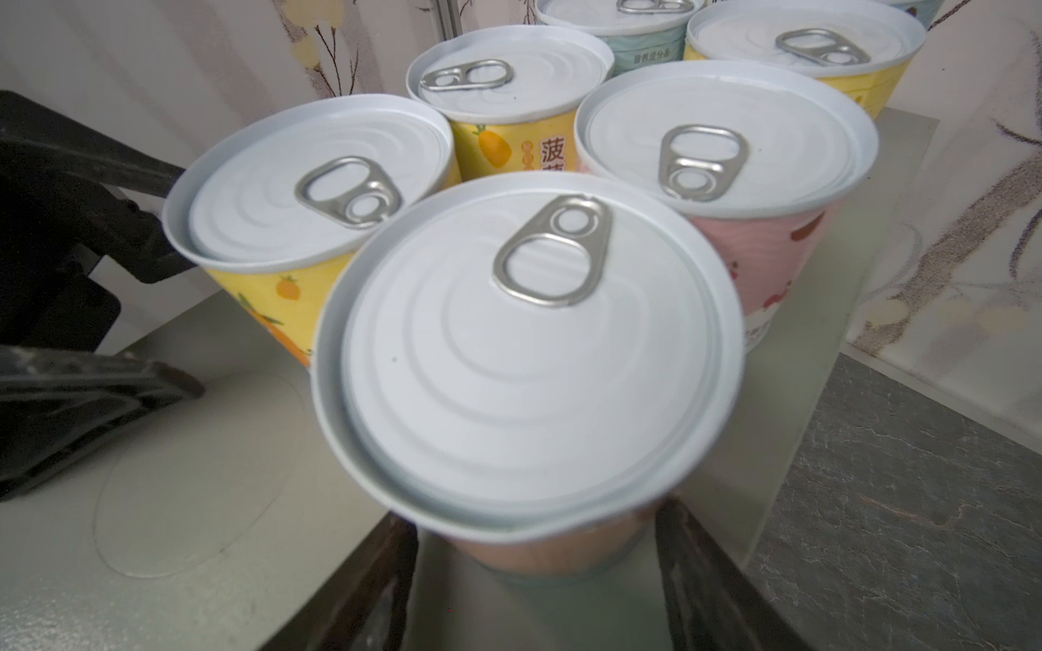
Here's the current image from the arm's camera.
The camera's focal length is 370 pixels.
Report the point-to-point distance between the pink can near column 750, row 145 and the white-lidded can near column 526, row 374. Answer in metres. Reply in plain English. As the crow flies, the pink can near column 750, row 145 to the white-lidded can near column 526, row 374 is 0.083 meters.
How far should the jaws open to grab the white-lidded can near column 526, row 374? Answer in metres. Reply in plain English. In reality, the white-lidded can near column 526, row 374 is 0.076 meters wide.
